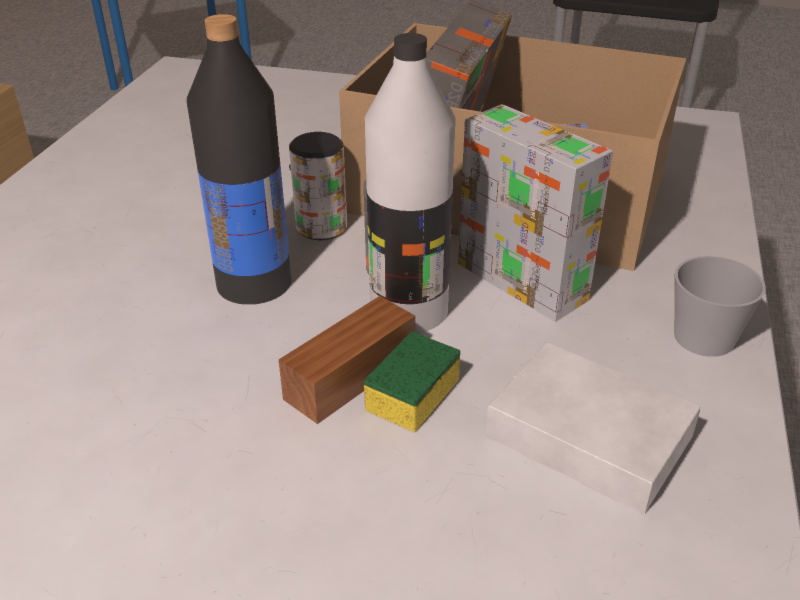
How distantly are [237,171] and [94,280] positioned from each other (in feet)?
0.87

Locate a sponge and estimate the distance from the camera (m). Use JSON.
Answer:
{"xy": [412, 381], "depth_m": 0.810}

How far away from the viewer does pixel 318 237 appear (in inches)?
42.31

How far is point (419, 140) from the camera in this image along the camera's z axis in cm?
79.4

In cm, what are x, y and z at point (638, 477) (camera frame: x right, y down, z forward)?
(20.0, 14.9, 71.6)

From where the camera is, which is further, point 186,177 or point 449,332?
point 186,177

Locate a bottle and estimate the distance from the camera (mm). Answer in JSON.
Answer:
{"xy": [239, 169], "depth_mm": 872}

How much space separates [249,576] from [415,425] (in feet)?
0.69

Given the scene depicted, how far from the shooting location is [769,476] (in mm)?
768

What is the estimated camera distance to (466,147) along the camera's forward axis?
0.94m

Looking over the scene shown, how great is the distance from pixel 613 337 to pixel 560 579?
0.32 metres

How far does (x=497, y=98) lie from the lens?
4.074ft

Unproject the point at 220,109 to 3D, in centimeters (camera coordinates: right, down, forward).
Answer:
(-17.5, -18.6, 83.4)

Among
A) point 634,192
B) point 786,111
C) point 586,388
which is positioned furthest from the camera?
point 786,111

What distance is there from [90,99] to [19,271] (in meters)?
2.10

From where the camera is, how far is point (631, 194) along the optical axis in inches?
38.22

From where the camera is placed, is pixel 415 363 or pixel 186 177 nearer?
pixel 415 363

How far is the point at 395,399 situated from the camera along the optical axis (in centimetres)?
80.1

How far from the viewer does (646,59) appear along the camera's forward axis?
1132mm
